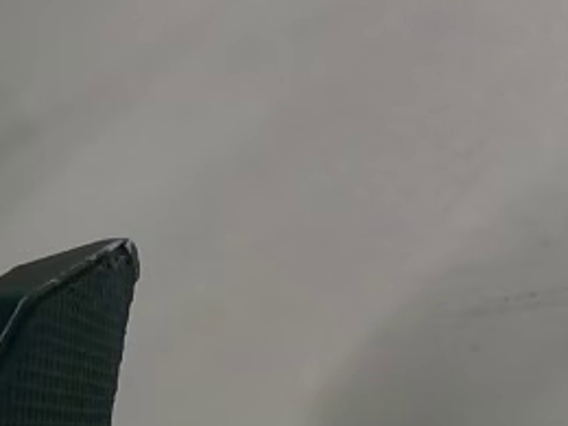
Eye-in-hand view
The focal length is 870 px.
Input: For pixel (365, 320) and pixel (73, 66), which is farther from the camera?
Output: Pixel (73, 66), I'd say.
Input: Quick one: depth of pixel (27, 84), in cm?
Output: It's 28 cm away.
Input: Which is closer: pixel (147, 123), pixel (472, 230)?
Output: Pixel (472, 230) is nearer the lens.
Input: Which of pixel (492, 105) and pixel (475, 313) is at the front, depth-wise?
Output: Pixel (475, 313) is in front.
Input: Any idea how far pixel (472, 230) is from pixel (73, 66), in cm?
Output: Approximately 16 cm.
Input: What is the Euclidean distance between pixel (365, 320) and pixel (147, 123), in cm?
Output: I'd say 10 cm.
